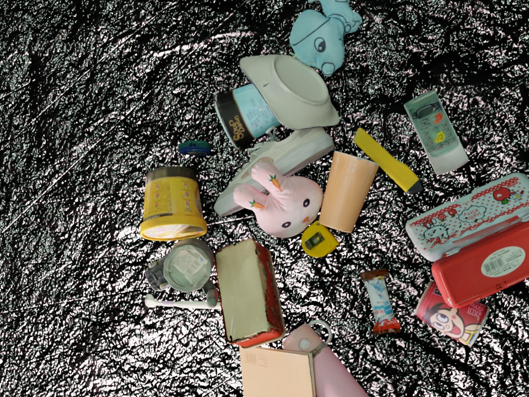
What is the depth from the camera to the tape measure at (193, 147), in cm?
95.1
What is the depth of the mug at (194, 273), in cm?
87.6
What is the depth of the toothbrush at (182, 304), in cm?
93.8
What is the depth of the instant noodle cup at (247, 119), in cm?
89.7
